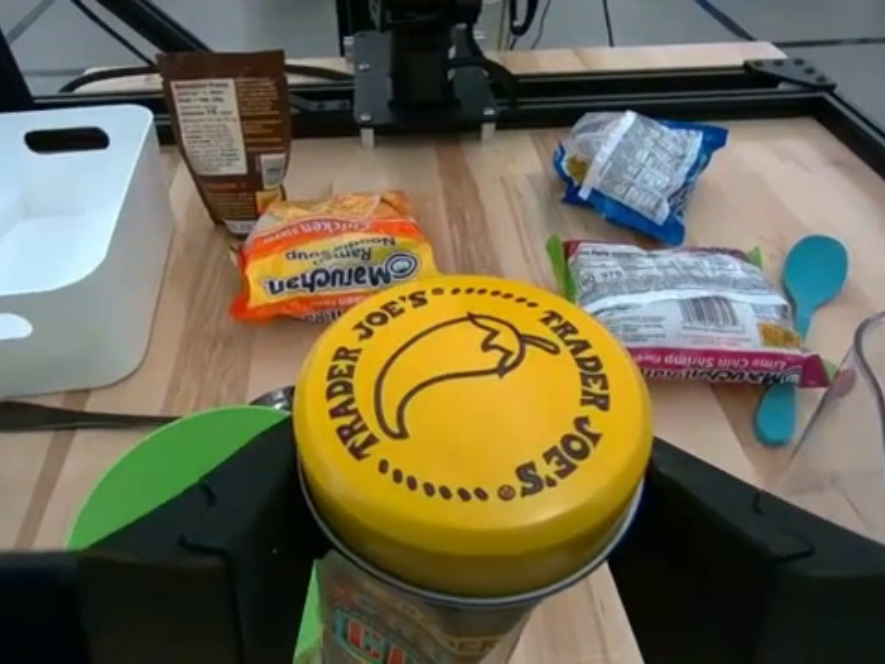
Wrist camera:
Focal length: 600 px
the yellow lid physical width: 46 millimeters
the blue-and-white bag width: 99 millimeters
